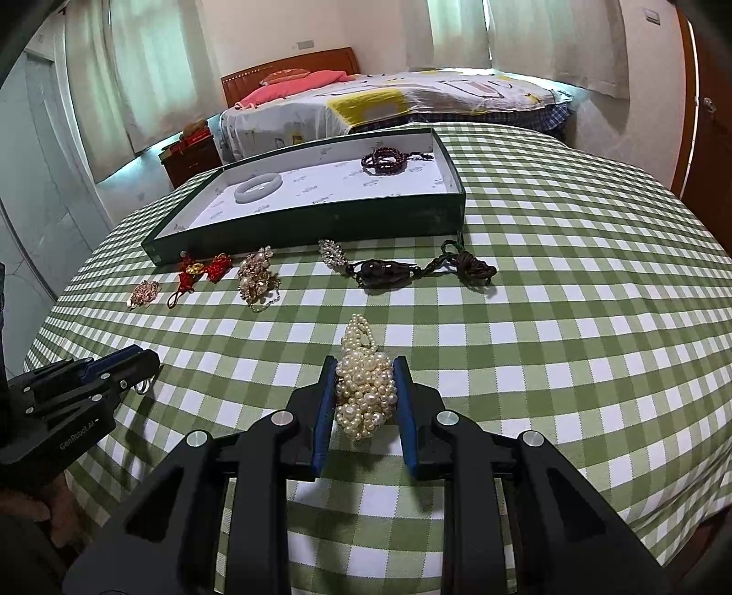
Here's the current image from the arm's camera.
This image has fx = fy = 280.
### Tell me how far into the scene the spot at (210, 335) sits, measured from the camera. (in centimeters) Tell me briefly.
Maybe 17.5 cm.

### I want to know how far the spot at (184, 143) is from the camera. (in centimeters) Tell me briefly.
Looks like 163.4 cm.

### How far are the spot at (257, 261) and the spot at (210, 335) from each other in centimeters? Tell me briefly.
Roughly 6.4 cm in a straight line.

